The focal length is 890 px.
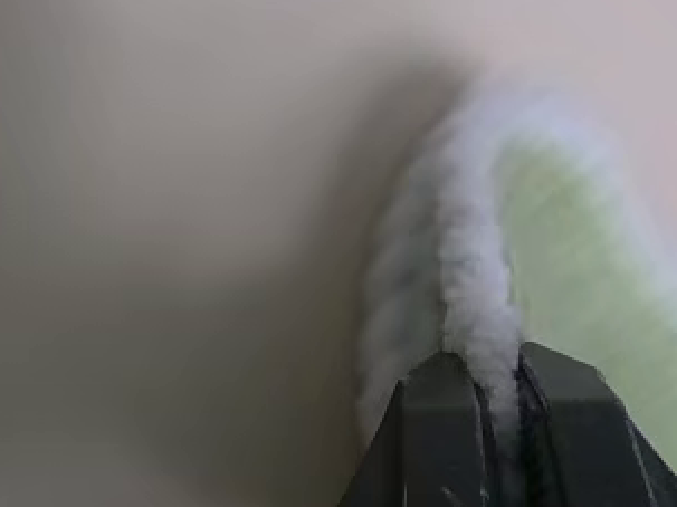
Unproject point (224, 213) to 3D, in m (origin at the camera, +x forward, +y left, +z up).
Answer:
(0.097, 0.012, 0.004)

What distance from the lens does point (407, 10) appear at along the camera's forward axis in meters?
0.130

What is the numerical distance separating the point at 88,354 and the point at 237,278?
19 millimetres

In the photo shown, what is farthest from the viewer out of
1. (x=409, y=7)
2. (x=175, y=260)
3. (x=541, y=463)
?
(x=409, y=7)

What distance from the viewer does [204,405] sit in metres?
0.089

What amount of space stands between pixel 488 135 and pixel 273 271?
0.131 feet

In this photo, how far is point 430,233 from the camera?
10.9 cm

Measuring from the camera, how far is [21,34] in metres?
0.086

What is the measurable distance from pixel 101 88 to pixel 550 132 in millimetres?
73

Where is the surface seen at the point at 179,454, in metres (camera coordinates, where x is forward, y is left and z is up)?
(0.086, 0.015, -0.020)

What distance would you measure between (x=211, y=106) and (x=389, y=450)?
0.047m

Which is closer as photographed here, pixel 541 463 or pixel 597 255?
pixel 541 463

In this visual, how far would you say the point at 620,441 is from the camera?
70mm

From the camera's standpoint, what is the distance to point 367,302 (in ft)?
0.352

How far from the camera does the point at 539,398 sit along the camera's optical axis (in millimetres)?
76

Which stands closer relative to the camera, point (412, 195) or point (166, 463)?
point (166, 463)

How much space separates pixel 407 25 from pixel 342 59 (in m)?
0.017

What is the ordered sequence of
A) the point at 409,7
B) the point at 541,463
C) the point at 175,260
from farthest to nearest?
the point at 409,7
the point at 175,260
the point at 541,463

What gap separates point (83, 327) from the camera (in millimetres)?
83

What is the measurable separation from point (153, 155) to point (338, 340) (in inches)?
1.16

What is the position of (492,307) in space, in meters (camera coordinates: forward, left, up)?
(0.093, -0.016, -0.006)

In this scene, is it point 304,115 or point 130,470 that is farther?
point 304,115

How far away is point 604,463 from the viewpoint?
6.7cm
